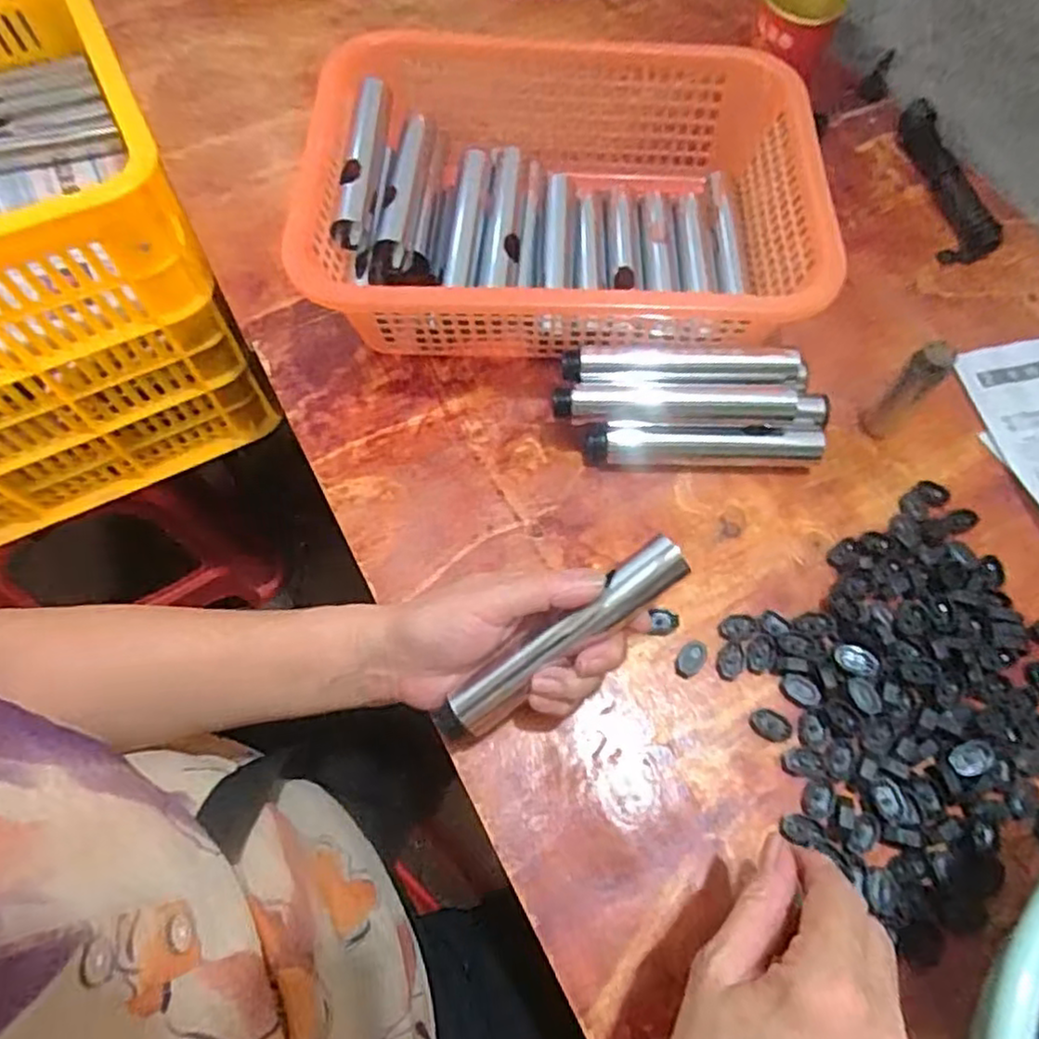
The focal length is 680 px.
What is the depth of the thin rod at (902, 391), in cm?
42.9
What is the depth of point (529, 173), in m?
0.435
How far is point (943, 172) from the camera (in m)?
0.539
